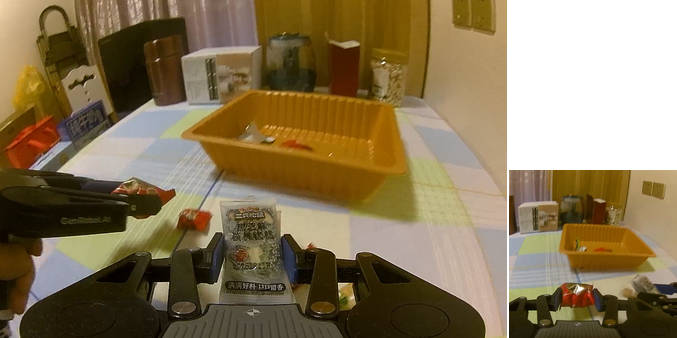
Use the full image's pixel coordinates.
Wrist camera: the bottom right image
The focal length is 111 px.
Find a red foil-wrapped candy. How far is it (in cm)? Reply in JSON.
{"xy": [577, 296], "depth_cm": 13.7}
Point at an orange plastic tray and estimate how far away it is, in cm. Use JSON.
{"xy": [604, 260], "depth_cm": 27.9}
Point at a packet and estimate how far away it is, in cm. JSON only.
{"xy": [641, 284], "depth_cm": 17.0}
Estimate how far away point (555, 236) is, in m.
0.46
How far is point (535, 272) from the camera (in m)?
0.28
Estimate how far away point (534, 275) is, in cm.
27.6
